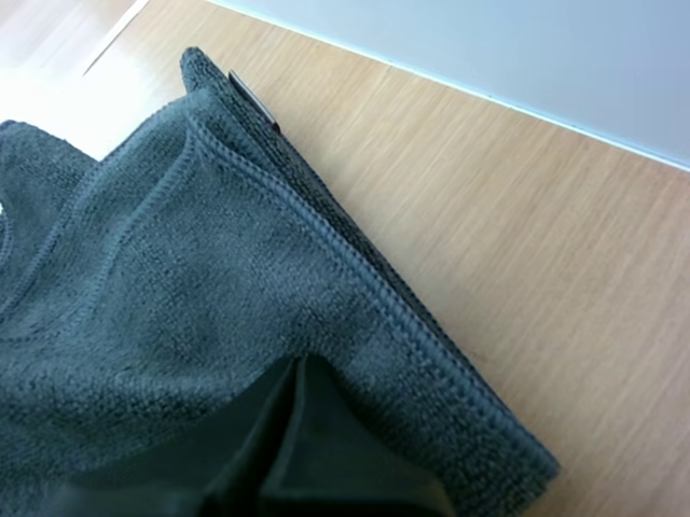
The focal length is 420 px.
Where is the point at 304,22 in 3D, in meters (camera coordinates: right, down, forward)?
(-0.019, -0.108, 0.185)

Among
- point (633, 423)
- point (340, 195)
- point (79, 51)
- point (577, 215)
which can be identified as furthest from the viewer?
point (79, 51)

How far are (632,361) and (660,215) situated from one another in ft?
0.128

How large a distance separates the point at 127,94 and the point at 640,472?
0.258m

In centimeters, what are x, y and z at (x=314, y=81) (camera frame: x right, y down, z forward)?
(-1.4, -7.4, 17.0)

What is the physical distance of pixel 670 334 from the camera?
9.8 centimetres

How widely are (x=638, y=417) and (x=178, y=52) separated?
243mm

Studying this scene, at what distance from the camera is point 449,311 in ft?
0.390

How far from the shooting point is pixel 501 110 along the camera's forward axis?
0.135 meters

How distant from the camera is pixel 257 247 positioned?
12.8 centimetres

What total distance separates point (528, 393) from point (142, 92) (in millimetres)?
222

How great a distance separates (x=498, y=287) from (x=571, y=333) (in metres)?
0.022

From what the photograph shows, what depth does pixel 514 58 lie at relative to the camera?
0.450ft

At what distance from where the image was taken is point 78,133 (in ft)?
0.732

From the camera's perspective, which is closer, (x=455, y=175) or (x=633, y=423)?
(x=633, y=423)

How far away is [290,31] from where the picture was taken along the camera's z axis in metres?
0.187

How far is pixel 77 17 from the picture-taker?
269 millimetres

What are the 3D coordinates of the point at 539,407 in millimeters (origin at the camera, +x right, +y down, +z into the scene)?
(47, 36, 103)

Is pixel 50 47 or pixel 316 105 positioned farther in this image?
pixel 50 47

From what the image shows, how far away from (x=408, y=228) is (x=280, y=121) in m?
0.076

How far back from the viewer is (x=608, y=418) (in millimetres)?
97

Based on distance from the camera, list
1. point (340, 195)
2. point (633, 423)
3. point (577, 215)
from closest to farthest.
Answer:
point (633, 423) → point (577, 215) → point (340, 195)
